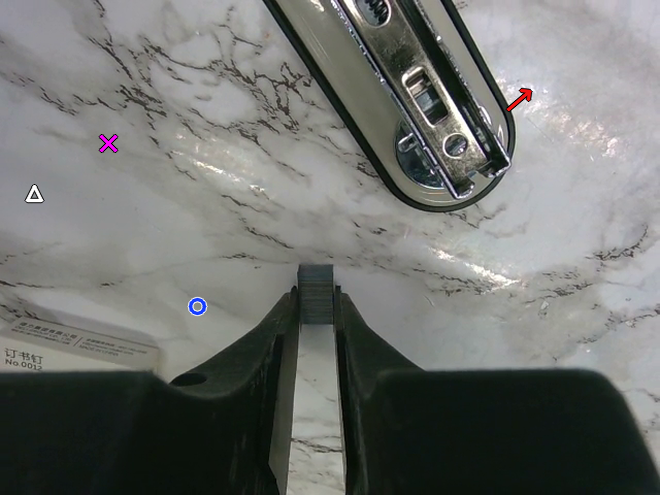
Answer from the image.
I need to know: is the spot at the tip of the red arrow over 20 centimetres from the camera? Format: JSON {"estimate": false}
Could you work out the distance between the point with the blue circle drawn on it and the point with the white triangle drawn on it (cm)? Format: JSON {"estimate_cm": 6.7}
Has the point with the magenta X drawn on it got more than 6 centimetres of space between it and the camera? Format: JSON {"estimate": true}
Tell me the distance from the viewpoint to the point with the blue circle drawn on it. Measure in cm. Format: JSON {"estimate_cm": 15.5}
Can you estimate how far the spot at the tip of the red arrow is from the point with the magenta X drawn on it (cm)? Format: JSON {"estimate_cm": 13.3}
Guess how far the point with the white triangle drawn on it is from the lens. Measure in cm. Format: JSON {"estimate_cm": 13.7}
